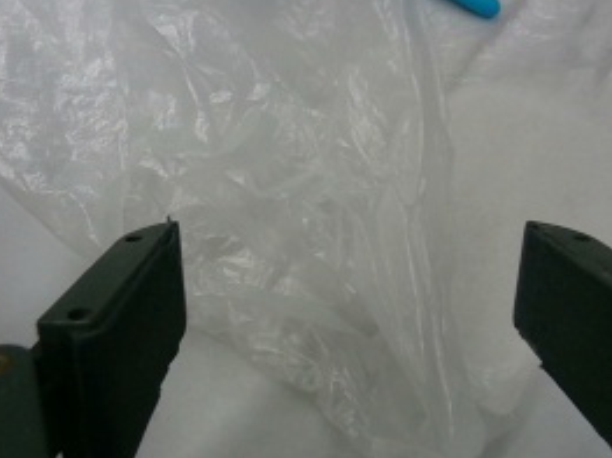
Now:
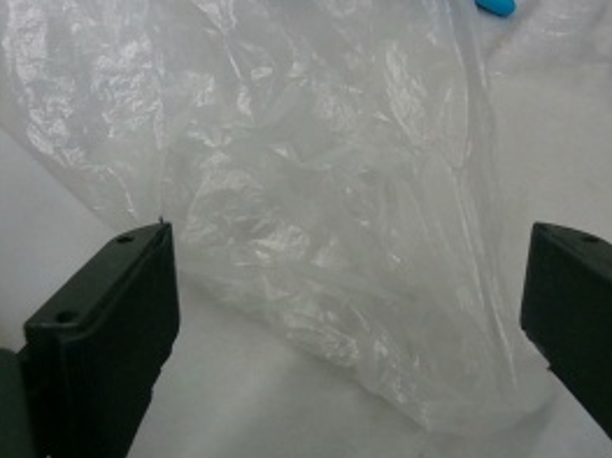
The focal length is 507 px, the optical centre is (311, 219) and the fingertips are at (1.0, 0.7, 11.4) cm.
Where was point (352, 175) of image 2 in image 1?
[311, 203]
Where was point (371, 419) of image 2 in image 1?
[332, 444]
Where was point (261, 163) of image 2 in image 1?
[218, 192]
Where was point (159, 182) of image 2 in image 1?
[122, 205]
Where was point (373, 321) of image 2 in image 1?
[333, 348]
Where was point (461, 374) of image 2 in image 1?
[413, 411]
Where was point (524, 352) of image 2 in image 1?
[466, 398]
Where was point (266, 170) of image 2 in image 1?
[223, 199]
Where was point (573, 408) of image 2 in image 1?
[535, 431]
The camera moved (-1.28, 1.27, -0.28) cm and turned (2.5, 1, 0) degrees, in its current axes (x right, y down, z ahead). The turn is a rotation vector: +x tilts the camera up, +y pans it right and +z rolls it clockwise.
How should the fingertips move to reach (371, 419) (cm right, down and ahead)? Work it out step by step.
Same point in image 1: (332, 444)
Lens distortion: small
With the camera's turn undone = (332, 444) rotated by (-2.5, -1, 0) degrees = (323, 471)
Parallax in y = 471 − 419 = 52 px
Pixels from centre = 471 − 219 = 252 px
Depth = (focal length × move down − pixels from centre × move ahead) ÷ parallax = (507 × 1.27 − 252 × (-0.28)) ÷ 52 = (643.89 − (-70.56)) ÷ 52 = 714.45 ÷ 52 = 13.7 cm
Right of the camera = (x − centre x) × depth ÷ focal length = (371 − 311) × 13.7 ÷ 507 = 1.6 cm
Down from the camera = (y − centre y) × depth ÷ focal length = (419 − 219) × 13.7 ÷ 507 = 5.4 cm
From the fingertips = (right, down, depth) − fingertips = (1.6, 5.4, 13.7) − (1.0, 0.7, 11.4) = (0.6, 4.7, 2.3) cm
Between the fingers? no
